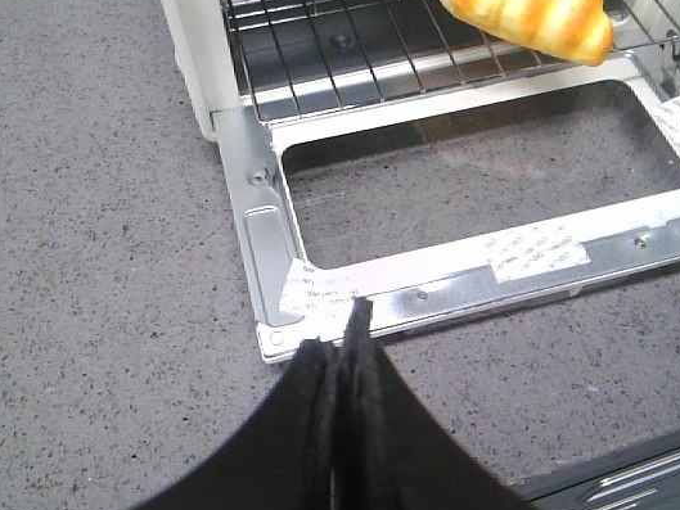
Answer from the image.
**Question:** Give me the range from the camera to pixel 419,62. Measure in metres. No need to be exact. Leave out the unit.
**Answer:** 0.39

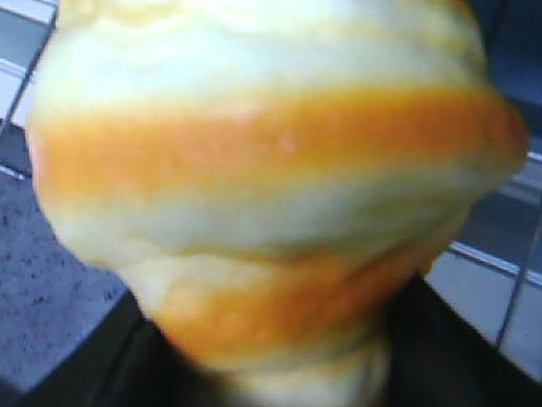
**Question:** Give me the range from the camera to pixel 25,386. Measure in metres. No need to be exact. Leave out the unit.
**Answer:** 0.25

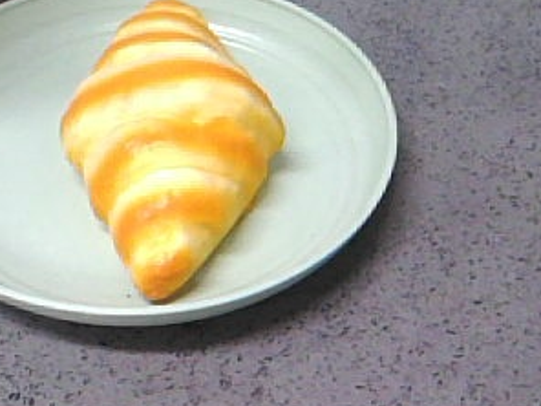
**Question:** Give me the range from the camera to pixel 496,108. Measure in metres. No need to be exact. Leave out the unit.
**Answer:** 0.40

